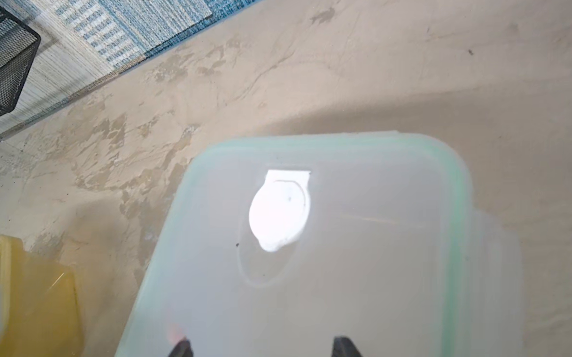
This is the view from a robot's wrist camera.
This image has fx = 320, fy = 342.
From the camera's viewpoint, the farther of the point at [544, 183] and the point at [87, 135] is the point at [87, 135].
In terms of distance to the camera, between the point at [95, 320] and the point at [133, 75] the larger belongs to the point at [133, 75].
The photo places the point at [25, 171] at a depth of 19.4 inches.
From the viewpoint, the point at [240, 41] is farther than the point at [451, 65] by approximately 5.0 inches.
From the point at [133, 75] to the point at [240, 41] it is 7.4 inches.
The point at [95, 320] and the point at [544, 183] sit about 13.0 inches from each other.
